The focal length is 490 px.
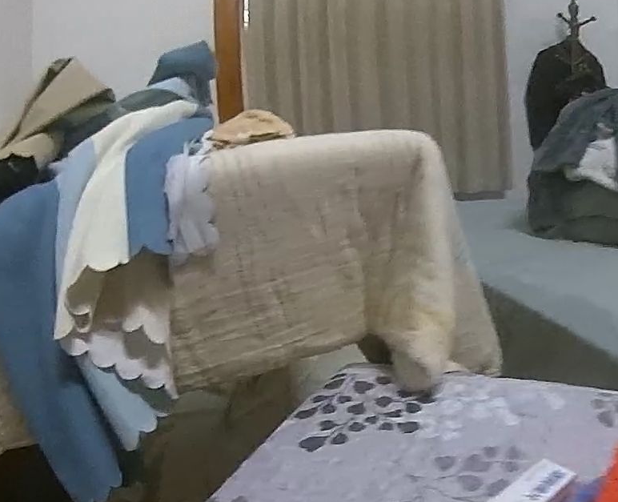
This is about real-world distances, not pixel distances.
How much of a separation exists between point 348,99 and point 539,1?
1.431m

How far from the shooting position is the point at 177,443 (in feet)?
4.635

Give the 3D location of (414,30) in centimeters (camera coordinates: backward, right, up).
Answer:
(-249.3, 48.6, 124.9)

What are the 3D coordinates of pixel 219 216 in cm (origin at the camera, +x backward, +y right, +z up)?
(-55.8, -10.2, 4.2)

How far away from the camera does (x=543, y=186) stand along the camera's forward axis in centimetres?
149.6

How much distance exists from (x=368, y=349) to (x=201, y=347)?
233 mm

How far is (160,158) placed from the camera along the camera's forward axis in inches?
20.89

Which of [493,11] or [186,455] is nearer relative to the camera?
[186,455]

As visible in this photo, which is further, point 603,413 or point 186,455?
point 186,455

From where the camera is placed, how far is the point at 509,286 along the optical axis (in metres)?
1.059

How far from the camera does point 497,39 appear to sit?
259.1 cm

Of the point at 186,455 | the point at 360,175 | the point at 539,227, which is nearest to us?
the point at 360,175

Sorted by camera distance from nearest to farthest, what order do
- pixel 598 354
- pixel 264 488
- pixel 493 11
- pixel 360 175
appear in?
pixel 264 488 < pixel 360 175 < pixel 598 354 < pixel 493 11

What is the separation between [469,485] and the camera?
37.3 centimetres

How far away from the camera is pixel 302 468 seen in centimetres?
44.0

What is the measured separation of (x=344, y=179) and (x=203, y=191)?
0.163 m

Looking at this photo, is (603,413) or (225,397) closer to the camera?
(603,413)

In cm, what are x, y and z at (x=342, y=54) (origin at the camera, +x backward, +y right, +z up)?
(-244.8, 11.4, 103.9)

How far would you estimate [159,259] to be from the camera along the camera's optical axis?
49.3 centimetres

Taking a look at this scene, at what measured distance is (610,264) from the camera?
108.1 cm

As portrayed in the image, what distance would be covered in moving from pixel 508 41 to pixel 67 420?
3003mm

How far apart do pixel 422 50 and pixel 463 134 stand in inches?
21.76

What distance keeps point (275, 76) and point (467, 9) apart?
114.7cm
